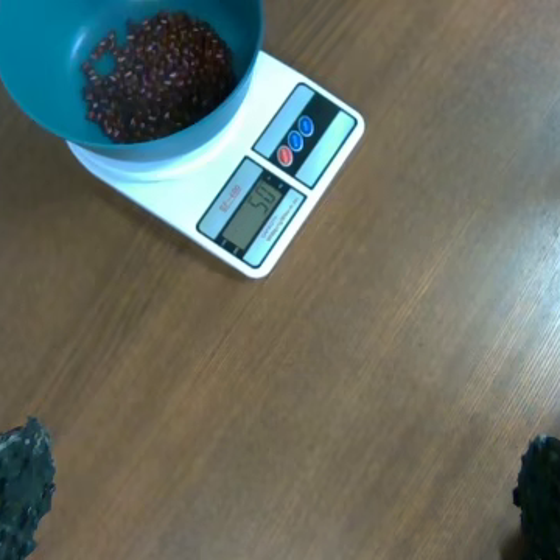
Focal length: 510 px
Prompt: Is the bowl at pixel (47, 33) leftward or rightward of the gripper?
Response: left

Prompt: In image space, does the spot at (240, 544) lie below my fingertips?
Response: yes

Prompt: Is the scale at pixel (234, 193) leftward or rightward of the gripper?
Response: left

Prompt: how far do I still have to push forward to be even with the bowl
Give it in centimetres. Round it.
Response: 32 centimetres

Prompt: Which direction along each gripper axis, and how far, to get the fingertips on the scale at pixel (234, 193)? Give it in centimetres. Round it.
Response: left: 5 centimetres; down: 4 centimetres; forward: 30 centimetres

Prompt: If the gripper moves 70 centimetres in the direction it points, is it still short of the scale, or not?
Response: no

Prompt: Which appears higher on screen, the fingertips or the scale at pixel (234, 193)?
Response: the scale at pixel (234, 193)

